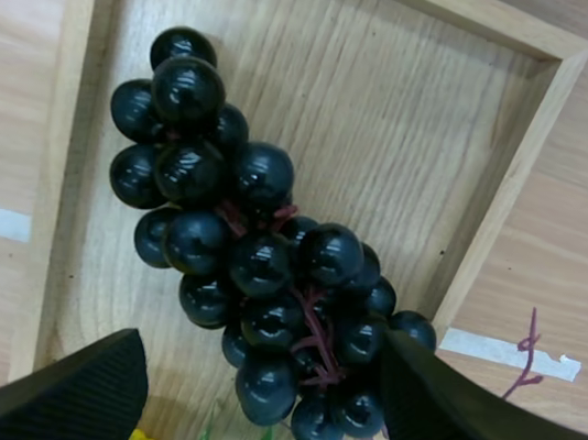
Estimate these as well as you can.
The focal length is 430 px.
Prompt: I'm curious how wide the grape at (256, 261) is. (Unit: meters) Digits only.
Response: 0.019

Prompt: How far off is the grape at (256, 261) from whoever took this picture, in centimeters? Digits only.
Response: 12.4

